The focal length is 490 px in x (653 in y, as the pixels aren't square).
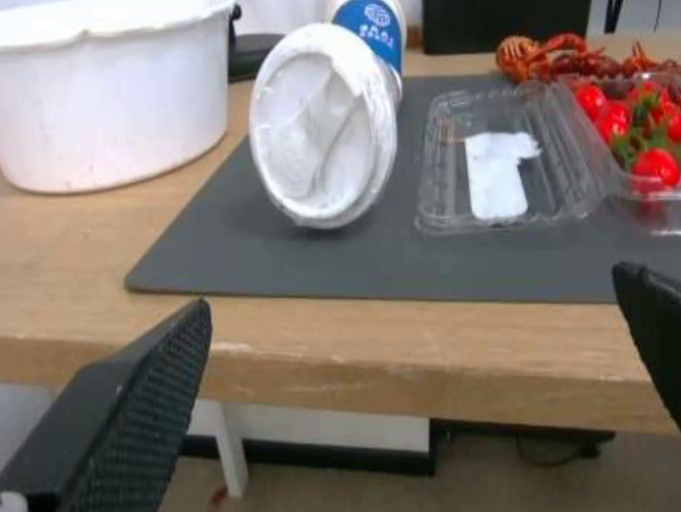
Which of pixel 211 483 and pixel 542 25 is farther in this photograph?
pixel 211 483

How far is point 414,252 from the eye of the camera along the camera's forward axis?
274mm

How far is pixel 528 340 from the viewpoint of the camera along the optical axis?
8.25 inches

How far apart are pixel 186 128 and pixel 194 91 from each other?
0.023m

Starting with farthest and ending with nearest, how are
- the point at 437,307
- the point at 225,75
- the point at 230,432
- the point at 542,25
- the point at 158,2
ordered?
1. the point at 230,432
2. the point at 542,25
3. the point at 158,2
4. the point at 225,75
5. the point at 437,307

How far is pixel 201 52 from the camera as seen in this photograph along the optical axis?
0.387m

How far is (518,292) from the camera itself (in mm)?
235

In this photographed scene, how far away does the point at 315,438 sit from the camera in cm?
116.6

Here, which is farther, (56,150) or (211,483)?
(211,483)

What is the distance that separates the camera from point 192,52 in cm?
37.9

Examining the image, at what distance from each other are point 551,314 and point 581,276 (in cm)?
3.3

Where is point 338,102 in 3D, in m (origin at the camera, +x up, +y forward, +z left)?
(0.062, 0.264, 0.001)

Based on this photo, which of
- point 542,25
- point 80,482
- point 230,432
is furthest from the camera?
point 230,432

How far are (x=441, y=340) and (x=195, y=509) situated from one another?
1054 mm

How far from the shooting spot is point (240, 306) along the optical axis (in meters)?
0.250

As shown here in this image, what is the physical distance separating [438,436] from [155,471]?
1.168 metres

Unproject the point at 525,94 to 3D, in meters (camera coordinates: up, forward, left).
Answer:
(0.106, 0.418, -0.162)

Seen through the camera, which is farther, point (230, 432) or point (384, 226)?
point (230, 432)

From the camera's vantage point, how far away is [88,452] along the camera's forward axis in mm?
74

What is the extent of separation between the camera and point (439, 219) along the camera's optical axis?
0.275 metres

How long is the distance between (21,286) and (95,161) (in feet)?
0.350

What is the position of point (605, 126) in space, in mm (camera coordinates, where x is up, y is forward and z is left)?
(67, 328, -184)

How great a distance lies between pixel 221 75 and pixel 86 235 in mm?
158
